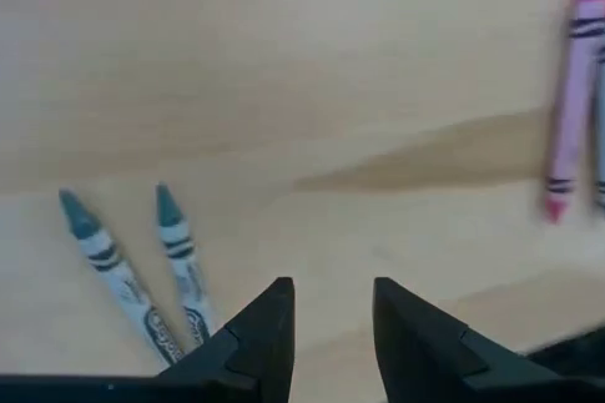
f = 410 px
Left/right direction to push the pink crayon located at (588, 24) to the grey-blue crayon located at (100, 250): left.
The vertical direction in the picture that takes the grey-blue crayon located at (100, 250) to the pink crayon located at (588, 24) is up.
